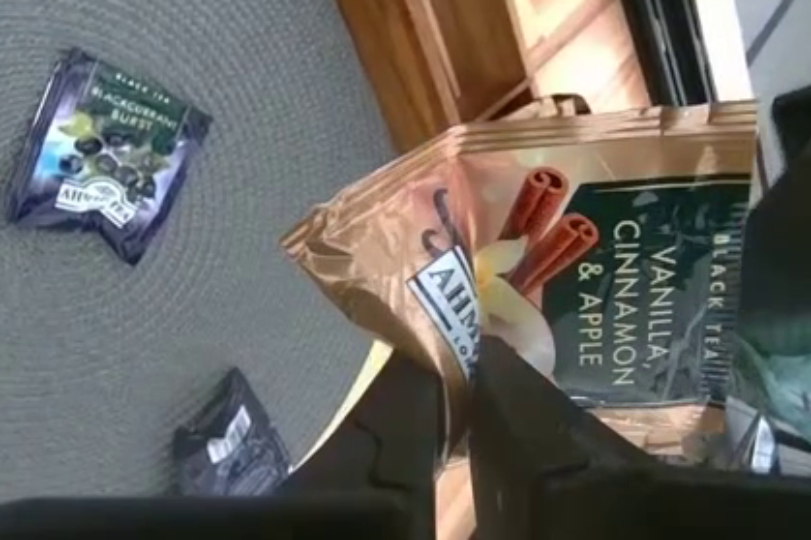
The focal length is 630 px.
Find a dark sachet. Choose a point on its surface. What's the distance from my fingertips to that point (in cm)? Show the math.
Where the fingertips would meet: at (441, 365), depth ≈ 10.9 cm
Dark sachet: at (117, 136), depth ≈ 26.0 cm
Ahead = object depth - fingertip depth = 26.0 - 10.9 = 15.1 cm
Right of the fingertips ≈ -12.0 cm
Down from the fingertips ≈ -6.9 cm
Straight-line distance = sqrt(ahead^2 + right^2 + down^2) = sqrt(15.1^2 + (-12.0)^2 + (-6.9)^2) = 20.5 cm
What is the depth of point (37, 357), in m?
0.26
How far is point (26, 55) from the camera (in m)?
0.24
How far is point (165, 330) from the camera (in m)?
0.29
